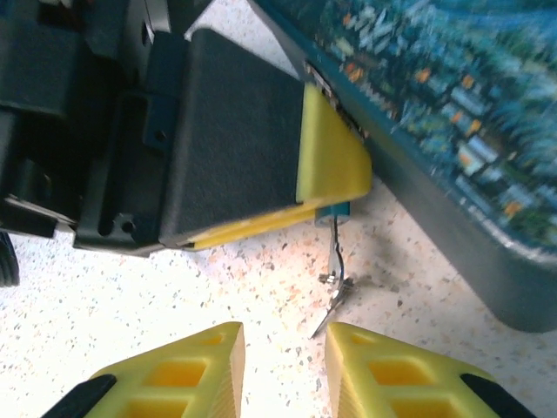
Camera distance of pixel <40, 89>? 67mm.
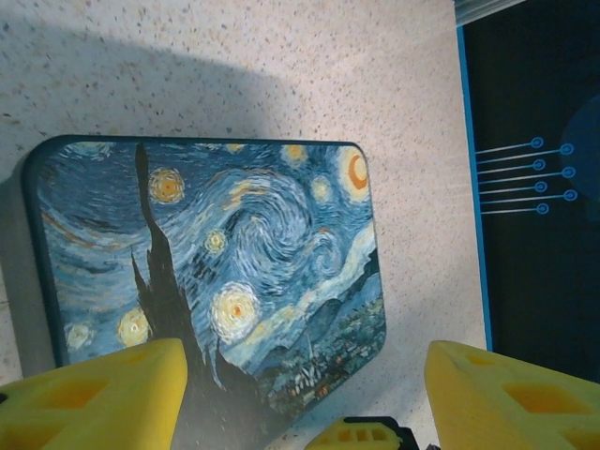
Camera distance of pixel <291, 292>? 167mm.
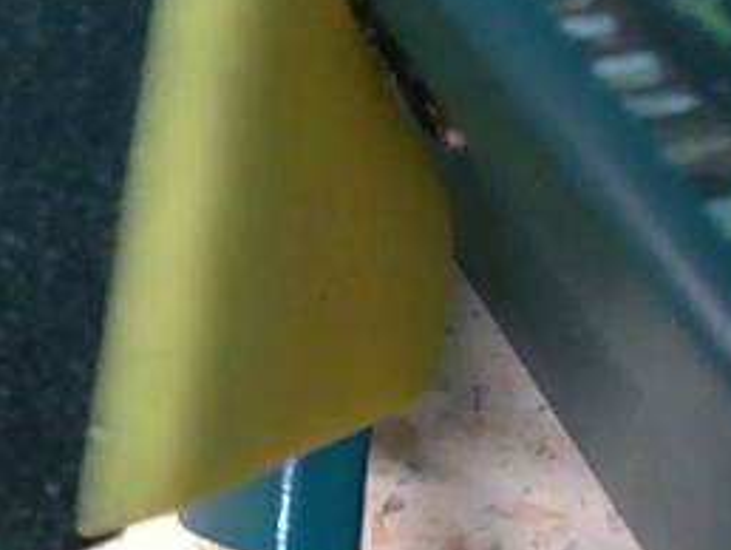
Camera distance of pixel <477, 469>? 114mm.
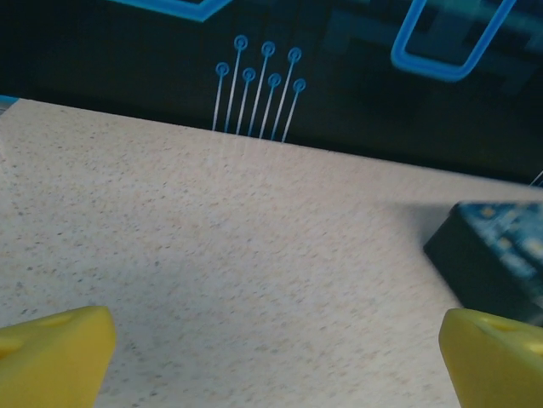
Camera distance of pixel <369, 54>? 459mm.
